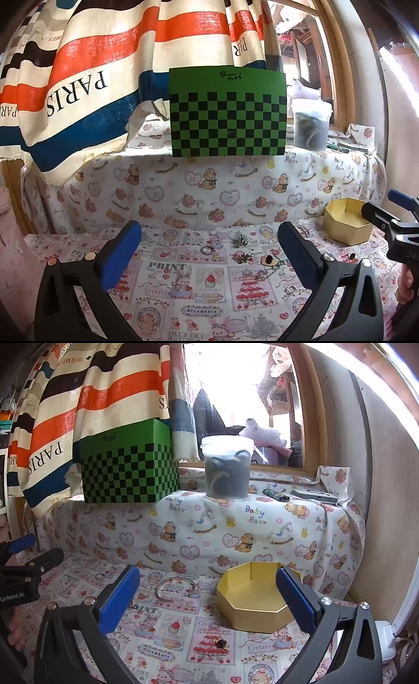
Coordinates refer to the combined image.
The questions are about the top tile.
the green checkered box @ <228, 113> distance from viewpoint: 20.7 cm
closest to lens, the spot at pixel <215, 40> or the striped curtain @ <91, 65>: the striped curtain @ <91, 65>
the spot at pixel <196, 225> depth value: 28.8 cm
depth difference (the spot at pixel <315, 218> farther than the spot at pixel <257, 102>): 8.4 cm
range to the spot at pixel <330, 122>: 41.5 cm
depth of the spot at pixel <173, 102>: 20.0 cm
